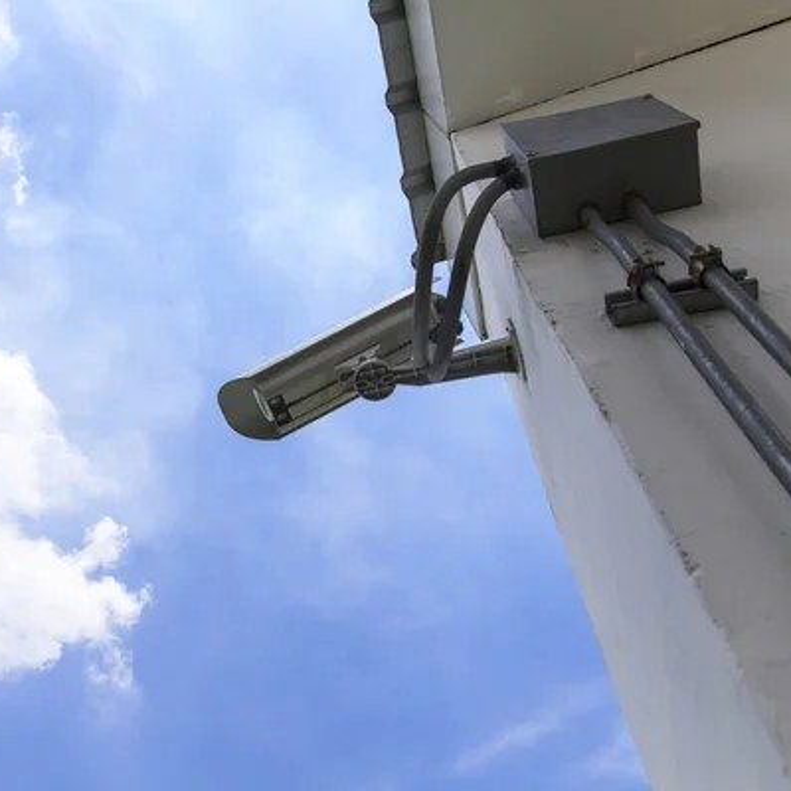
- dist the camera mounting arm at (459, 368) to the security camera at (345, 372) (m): 0.29
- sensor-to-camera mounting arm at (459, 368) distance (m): 2.08
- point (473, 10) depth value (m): 2.23
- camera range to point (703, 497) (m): 1.39
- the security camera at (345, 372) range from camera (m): 2.32
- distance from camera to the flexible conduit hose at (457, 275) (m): 1.76
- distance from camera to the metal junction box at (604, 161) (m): 1.73
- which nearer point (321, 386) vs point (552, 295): point (552, 295)
